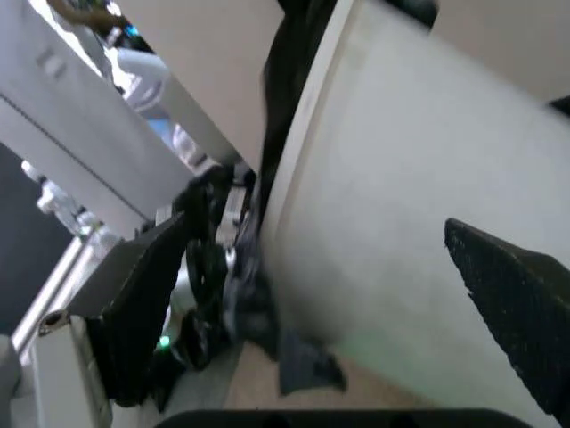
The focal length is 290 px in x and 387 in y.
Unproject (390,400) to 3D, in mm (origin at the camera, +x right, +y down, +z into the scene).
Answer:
(195, 247, 513)

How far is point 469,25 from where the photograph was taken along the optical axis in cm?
46.5

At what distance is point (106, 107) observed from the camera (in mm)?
1264

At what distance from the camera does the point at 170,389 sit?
987 mm

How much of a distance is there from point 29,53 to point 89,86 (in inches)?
7.84

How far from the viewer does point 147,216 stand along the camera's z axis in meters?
1.354

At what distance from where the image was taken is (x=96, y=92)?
124.3 centimetres

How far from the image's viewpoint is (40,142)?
113.5cm

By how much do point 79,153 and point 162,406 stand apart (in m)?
0.828

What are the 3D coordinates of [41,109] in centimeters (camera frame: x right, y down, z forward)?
(-93.3, -31.2, 111.6)

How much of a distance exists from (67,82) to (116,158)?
0.922ft

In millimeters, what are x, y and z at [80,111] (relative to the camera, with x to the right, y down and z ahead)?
(-837, -326, 1196)

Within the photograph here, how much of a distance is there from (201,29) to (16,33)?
3.031 ft

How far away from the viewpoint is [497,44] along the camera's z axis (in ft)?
1.532

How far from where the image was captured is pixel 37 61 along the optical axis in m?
1.121

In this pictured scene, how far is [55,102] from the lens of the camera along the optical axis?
1.146 m
